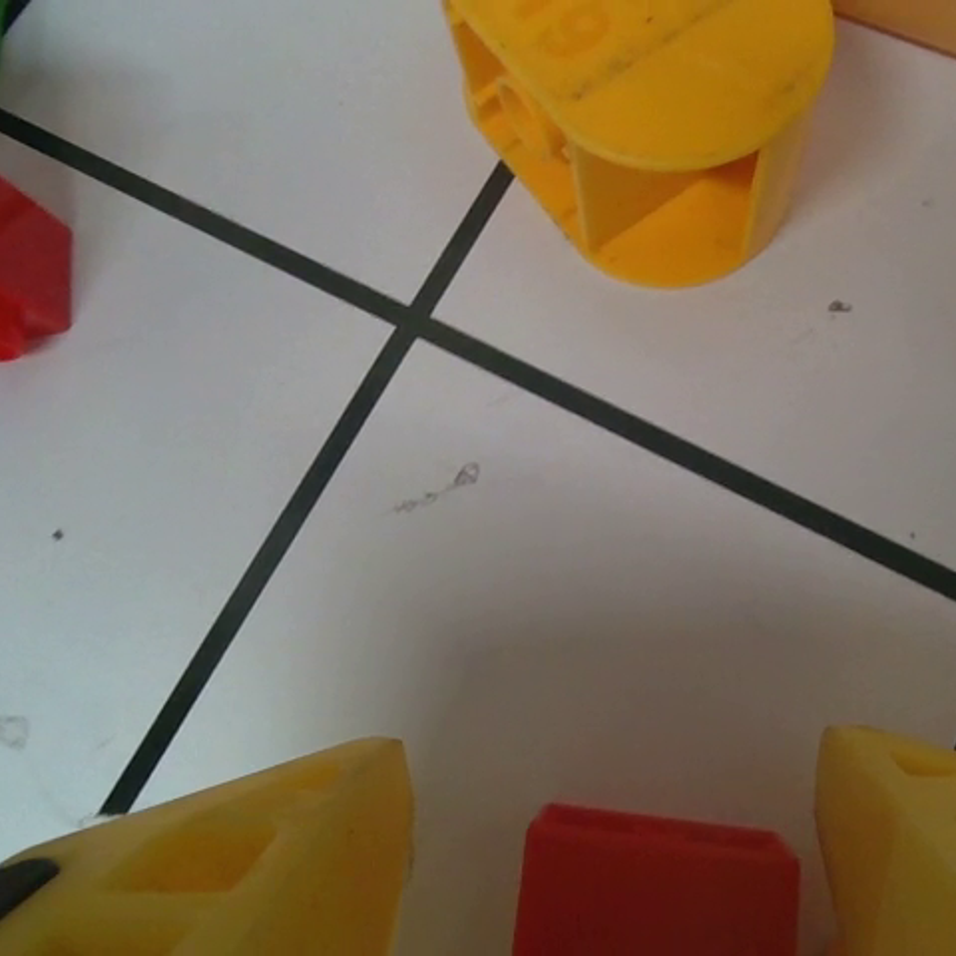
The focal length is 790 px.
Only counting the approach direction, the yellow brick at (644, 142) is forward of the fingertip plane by 33mm.
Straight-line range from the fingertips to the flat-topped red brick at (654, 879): 12mm.
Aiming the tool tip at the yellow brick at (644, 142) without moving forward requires 4mm right and 67mm up.
